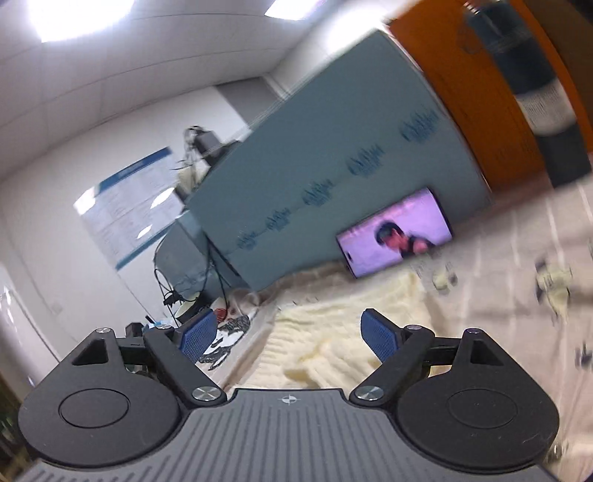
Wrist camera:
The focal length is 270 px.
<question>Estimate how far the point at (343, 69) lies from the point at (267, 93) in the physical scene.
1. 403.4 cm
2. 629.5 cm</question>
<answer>1. 403.4 cm</answer>
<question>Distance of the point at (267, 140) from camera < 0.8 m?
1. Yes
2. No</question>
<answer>1. Yes</answer>
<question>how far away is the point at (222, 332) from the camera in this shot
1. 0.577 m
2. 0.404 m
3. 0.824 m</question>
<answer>1. 0.577 m</answer>
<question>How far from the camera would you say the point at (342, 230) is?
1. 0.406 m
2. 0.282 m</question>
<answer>1. 0.406 m</answer>
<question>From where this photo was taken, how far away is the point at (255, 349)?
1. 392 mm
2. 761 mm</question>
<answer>1. 392 mm</answer>
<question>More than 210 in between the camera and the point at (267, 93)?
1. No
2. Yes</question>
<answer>1. No</answer>
